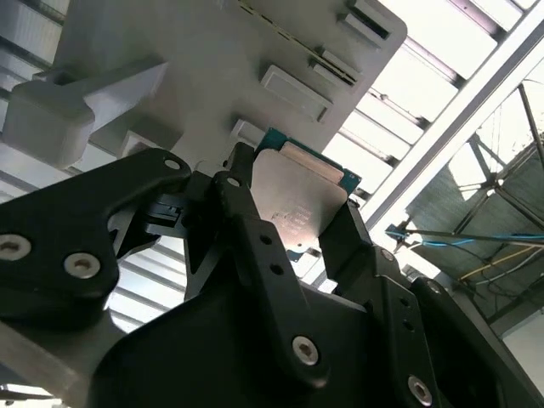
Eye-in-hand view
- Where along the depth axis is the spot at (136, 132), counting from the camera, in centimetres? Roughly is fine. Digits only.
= 25
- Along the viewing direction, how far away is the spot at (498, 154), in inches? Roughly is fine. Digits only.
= 46
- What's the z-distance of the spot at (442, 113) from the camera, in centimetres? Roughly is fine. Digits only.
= 28
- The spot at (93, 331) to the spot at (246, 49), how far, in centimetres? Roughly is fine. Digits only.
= 23
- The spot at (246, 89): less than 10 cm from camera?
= no
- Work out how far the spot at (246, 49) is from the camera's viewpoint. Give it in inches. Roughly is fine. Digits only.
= 10
